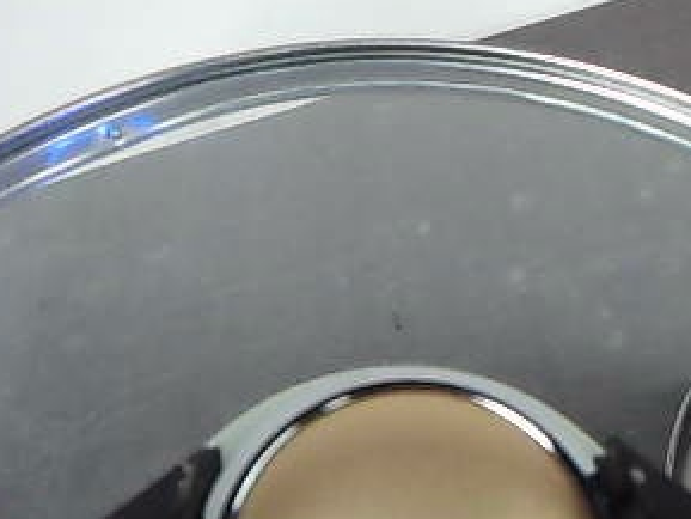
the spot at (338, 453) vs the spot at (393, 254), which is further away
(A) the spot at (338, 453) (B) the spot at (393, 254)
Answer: (B)
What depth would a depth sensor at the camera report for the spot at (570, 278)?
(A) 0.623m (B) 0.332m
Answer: (A)
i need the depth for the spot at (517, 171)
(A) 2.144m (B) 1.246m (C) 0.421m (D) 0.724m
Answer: (D)
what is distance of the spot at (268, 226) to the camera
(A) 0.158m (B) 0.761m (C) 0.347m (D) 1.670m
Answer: (B)
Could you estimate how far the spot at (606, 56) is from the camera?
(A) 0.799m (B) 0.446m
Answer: (A)
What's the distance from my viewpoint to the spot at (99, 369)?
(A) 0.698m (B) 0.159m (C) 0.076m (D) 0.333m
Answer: (A)
